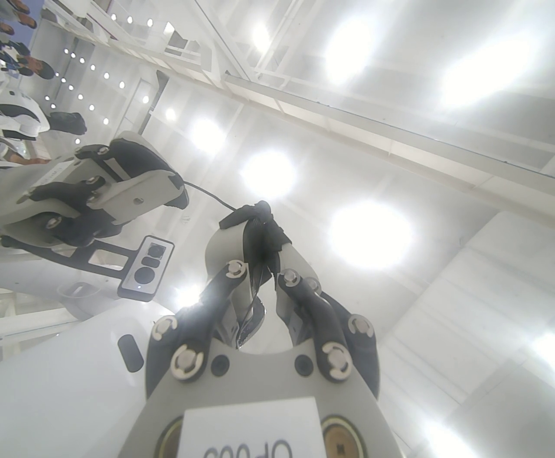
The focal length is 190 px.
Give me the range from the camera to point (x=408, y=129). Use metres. 3.203
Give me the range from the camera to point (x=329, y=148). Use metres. 4.130
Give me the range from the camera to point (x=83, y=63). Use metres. 5.339
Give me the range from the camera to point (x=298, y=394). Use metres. 0.056
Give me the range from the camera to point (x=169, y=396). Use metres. 0.054
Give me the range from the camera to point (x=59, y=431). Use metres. 0.244
